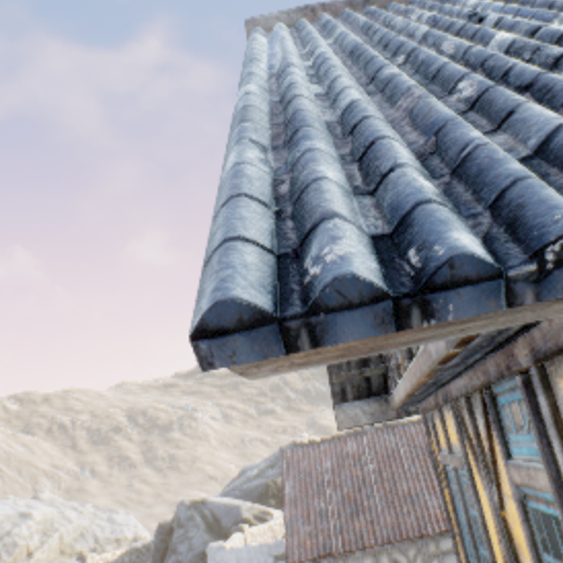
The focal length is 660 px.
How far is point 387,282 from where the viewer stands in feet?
3.62

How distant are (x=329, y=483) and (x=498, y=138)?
2234cm

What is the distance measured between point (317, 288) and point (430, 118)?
89 centimetres

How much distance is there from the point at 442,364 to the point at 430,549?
1949 centimetres

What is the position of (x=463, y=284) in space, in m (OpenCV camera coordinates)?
(0.30, 0.00, 1.07)

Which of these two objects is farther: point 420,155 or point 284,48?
point 284,48

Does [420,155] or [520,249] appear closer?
[520,249]

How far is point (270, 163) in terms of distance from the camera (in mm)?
1810

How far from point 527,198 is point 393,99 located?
1.09m

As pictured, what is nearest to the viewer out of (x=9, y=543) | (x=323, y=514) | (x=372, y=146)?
(x=372, y=146)

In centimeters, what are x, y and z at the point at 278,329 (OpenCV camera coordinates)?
(0, 7, 110)

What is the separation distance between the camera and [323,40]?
155 inches

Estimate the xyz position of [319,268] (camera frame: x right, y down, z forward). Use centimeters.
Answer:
(7, -3, 111)

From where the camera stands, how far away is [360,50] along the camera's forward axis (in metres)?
3.00

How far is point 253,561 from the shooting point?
90.8 ft

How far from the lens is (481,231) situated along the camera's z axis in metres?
1.22

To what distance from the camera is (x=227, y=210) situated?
1.41m

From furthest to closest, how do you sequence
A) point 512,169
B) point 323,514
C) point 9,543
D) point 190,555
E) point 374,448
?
point 9,543, point 190,555, point 374,448, point 323,514, point 512,169

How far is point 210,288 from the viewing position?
112 cm

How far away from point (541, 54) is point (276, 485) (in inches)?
1677

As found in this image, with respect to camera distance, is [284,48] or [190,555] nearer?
[284,48]

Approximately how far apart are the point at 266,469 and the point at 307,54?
42.1 metres

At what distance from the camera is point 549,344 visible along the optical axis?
2145 millimetres
